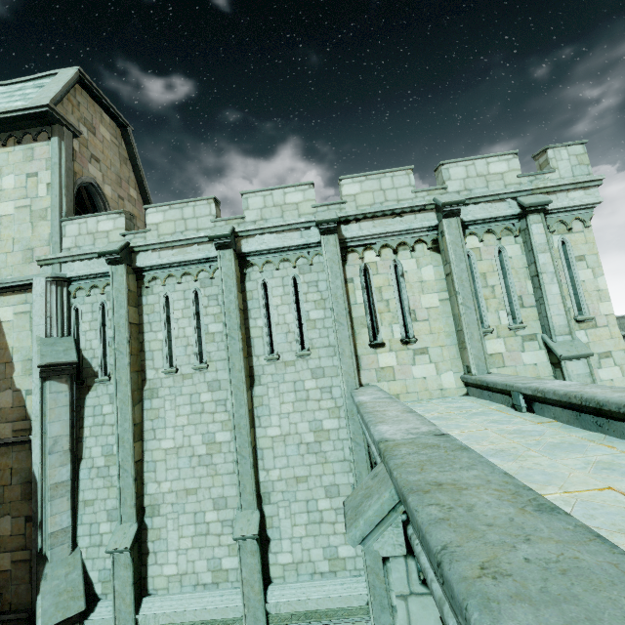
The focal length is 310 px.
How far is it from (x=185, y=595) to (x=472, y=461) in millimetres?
9729

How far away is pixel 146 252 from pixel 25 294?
419 centimetres

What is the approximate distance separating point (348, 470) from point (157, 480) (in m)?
5.54

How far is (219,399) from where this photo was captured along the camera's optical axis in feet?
31.0

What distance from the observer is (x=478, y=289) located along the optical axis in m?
9.54

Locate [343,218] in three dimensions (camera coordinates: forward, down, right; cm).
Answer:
(973, -294, 96)

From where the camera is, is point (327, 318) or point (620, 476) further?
point (327, 318)

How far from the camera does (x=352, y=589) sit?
26.3ft

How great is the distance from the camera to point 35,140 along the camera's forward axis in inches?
426

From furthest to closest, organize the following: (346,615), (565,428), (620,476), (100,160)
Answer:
1. (100,160)
2. (346,615)
3. (565,428)
4. (620,476)

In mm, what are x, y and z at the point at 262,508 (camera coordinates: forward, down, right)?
(8758, 5487, -1409)

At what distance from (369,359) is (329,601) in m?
6.24

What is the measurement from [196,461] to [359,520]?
24.7 feet

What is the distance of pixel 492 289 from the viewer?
950cm

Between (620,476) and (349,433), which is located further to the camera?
(349,433)

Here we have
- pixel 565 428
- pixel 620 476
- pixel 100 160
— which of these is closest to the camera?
pixel 620 476

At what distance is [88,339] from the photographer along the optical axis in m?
10.0

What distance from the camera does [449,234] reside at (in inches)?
363

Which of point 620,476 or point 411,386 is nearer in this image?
point 620,476

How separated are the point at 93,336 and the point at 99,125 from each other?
969 centimetres

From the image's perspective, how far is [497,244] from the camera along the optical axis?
965 cm

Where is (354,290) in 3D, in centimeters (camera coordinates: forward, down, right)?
(975, -69, 129)

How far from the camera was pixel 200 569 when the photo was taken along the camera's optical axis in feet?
28.0
